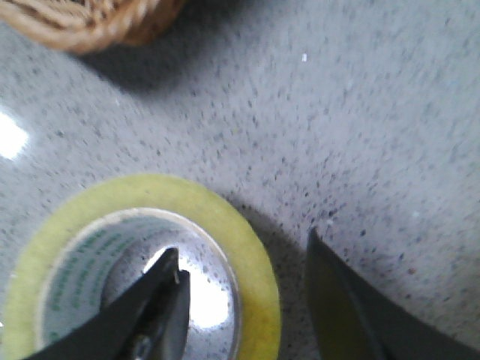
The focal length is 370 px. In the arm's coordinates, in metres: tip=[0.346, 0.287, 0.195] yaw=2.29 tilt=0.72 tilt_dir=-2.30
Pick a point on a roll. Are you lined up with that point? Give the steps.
Roll: at (255, 285)
Where the gripper would land if it went straight down: (255, 279)
Gap right in the image ~ 0.000 m
Gap up in the image ~ -0.003 m
Image right, in the arm's axes = (cos(yaw), sin(yaw)) = (cos(2.29), sin(2.29)) = (-0.659, 0.752)
Image up, in the arm's axes = (-sin(yaw), cos(yaw)) = (-0.752, -0.659)
Move = gap right * image right + gap up * image up = 0.000 * (-0.659, 0.752) + (-0.003) * (-0.752, -0.659) = (0.002, 0.002) m
New position = tip + move = (0.346, 0.287) + (0.002, 0.002) = (0.348, 0.289) m
Length of the move = sqrt(0.002**2 + 0.002**2) = 0.003 m
Lined up (within 0.02 m)? 0.003 < 0.02, so yes
